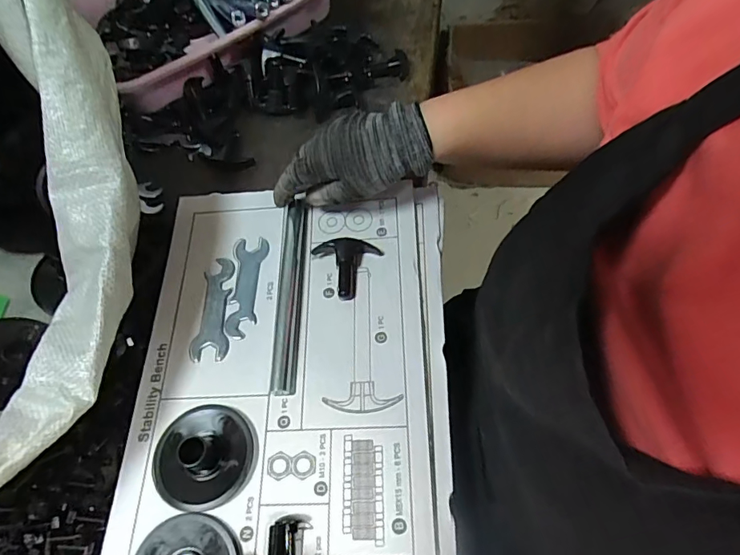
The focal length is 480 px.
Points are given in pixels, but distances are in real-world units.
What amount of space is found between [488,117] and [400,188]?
0.10m

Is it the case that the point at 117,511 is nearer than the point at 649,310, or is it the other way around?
the point at 649,310

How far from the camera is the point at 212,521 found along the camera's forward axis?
32.4 cm

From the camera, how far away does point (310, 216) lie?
0.43m

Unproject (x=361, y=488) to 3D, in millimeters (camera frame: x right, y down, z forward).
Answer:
(-6, 145, 327)

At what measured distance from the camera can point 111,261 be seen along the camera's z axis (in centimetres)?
32.8

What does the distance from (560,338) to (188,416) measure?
0.939 ft

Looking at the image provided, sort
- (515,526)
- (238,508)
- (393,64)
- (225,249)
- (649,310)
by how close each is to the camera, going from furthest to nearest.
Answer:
(393,64)
(225,249)
(238,508)
(515,526)
(649,310)

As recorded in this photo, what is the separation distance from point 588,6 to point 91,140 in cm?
134.8

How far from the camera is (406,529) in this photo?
31.2cm

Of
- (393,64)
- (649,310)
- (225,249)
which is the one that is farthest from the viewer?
(393,64)

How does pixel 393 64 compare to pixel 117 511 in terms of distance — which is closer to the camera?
pixel 117 511

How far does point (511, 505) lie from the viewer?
0.970 ft

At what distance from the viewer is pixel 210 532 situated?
1.053ft

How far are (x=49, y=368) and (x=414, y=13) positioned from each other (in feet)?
1.82

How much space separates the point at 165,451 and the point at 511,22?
1.34 m

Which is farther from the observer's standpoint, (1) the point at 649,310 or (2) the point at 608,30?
(2) the point at 608,30

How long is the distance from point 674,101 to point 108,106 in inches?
14.70

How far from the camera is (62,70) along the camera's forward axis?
32.9cm

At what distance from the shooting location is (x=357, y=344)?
378 mm

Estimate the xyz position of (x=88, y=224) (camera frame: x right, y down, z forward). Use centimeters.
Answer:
(-20.1, -3.8, 33.9)

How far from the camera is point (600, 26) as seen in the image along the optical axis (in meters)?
1.26

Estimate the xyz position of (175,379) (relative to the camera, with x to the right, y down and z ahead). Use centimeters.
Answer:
(-15.5, 8.2, 38.0)
